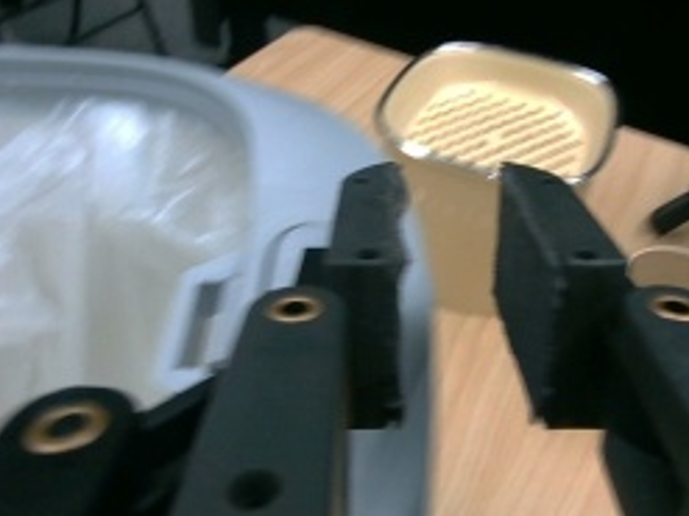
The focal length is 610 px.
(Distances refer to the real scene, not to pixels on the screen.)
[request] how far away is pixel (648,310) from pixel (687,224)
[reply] roughly 47.4 cm
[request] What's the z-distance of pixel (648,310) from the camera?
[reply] roughly 7.2 cm
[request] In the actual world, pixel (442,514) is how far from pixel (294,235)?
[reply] roughly 25.9 cm
